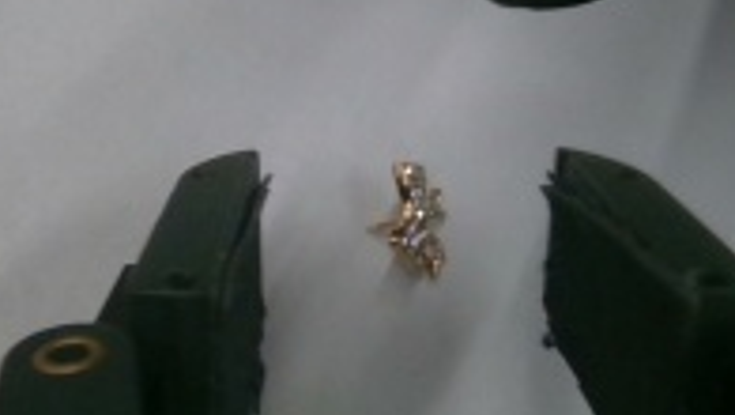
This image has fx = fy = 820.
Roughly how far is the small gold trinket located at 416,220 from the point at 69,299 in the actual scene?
The straight-line distance between the small gold trinket located at 416,220 and the point at 69,299 is 0.05 m.
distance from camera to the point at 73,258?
The distance between the lens and the point at 73,258 is 0.11 m.
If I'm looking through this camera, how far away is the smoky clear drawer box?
This image doesn't seem to have a smoky clear drawer box in it.
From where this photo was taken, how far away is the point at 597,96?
The camera depth at the point at 597,96 is 0.15 m.
